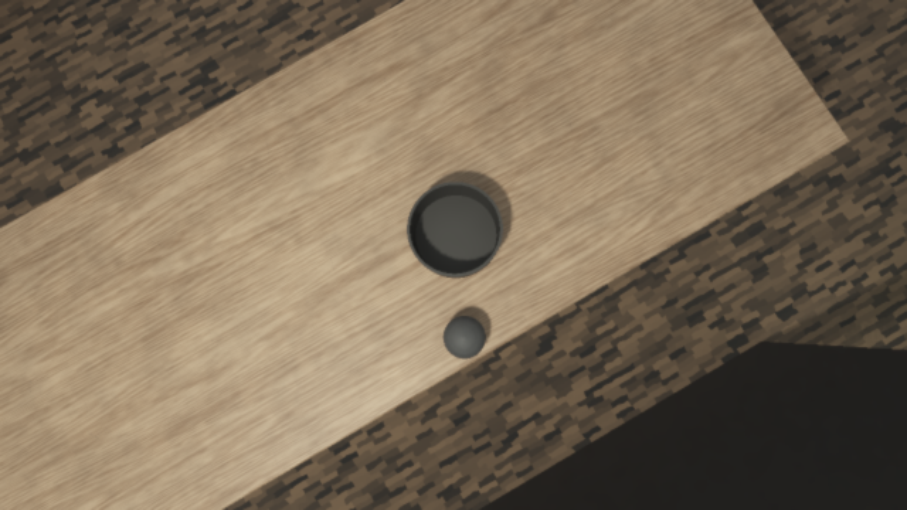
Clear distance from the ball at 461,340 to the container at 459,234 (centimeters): 5.0 centimetres
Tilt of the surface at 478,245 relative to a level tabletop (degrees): 0°
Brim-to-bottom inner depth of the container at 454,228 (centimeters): 5.5 centimetres
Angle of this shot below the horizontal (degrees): 83°
